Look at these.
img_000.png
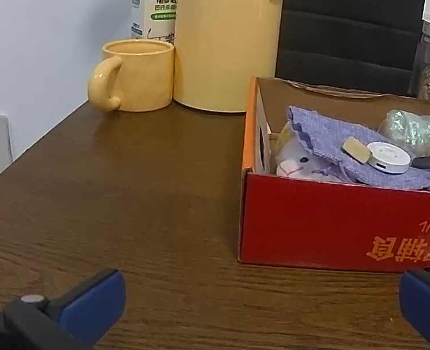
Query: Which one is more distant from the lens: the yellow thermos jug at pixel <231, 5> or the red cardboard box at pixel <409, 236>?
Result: The yellow thermos jug
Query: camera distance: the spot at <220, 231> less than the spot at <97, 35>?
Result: Yes
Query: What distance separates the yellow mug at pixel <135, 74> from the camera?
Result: Approximately 51.9 centimetres
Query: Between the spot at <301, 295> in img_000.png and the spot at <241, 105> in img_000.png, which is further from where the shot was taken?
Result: The spot at <241, 105> in img_000.png
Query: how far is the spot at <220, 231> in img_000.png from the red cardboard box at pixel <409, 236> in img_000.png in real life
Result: Approximately 14.1 centimetres
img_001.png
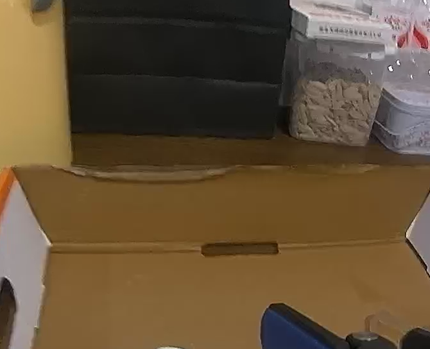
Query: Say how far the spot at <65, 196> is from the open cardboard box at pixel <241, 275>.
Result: Approximately 13.4 centimetres
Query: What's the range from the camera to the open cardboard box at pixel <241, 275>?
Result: Approximately 33.2 centimetres
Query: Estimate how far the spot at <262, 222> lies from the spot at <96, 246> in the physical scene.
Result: Approximately 12.2 centimetres
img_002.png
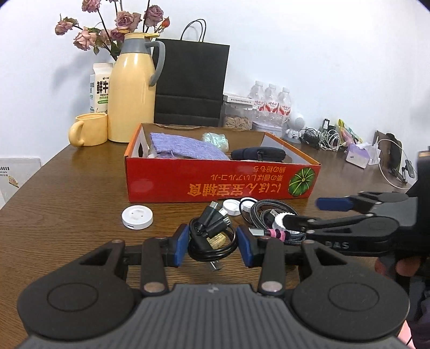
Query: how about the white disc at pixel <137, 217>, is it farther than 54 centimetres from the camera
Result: No
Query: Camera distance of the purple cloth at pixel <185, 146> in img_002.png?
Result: Approximately 33.8 centimetres
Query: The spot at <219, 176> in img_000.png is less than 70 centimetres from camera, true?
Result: Yes
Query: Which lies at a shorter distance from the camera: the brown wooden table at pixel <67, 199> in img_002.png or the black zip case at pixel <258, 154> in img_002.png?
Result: The brown wooden table
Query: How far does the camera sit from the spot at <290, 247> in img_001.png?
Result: Approximately 36.4 centimetres
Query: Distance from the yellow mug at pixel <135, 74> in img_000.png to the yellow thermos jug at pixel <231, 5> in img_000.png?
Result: Approximately 14.5 centimetres
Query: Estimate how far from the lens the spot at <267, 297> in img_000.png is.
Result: Approximately 26.7 centimetres
